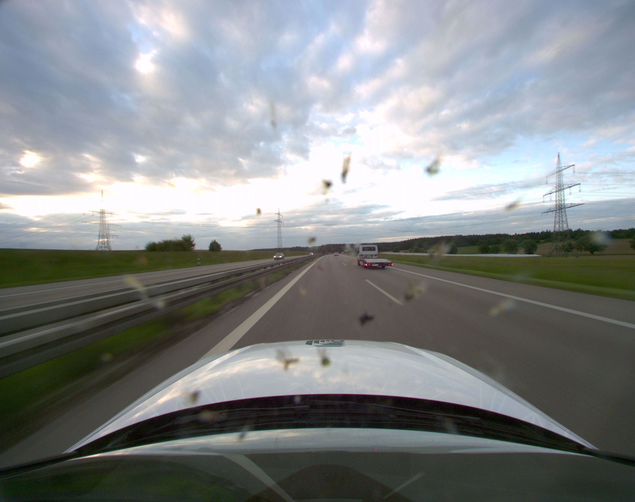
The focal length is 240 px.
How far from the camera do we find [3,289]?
13192 mm

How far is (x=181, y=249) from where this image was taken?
161ft

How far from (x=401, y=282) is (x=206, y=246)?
62.6 meters

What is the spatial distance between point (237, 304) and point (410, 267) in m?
17.9

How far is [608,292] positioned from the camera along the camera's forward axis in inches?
311

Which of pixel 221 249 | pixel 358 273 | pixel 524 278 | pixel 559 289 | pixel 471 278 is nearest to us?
pixel 559 289

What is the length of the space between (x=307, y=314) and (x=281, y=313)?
64 cm

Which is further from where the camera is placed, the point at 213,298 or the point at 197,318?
the point at 213,298

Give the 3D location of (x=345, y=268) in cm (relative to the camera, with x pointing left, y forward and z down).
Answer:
(-206, 2096, 167)

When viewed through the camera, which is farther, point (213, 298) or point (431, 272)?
point (431, 272)

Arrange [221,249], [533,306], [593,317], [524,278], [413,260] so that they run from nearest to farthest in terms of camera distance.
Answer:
[593,317]
[533,306]
[524,278]
[413,260]
[221,249]

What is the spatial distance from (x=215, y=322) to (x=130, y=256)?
1394 inches

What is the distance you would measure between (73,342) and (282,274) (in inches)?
505

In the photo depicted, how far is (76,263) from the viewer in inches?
918

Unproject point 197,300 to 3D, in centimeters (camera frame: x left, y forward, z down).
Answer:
(293, 560, 119)

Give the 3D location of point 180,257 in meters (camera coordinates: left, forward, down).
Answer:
(24.30, 40.91, 1.26)

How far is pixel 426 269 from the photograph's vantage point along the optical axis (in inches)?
762

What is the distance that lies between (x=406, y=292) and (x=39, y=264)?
30.3 metres

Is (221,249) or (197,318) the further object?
(221,249)

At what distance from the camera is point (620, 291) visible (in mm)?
7682

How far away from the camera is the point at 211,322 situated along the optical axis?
17.1ft

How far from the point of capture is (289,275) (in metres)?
15.3

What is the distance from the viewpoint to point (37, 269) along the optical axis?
60.2ft
